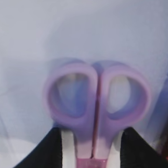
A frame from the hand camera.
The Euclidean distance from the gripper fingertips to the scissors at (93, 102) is 2.5 centimetres.
